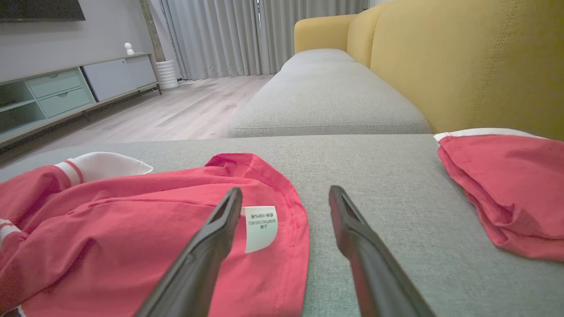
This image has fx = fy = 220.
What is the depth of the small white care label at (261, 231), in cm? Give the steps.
Actual size ≈ 3.2 cm
Edges: (260, 206), (262, 248)
Size in pixels = sqrt((262 - 260)^2 + (248 - 206)^2) = 42 px
Depth = focal length * actual size / size in pixels = 220 * 3.2 / 42 = 16.8 cm
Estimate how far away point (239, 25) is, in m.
3.151
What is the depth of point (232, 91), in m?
2.579
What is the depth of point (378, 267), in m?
0.064
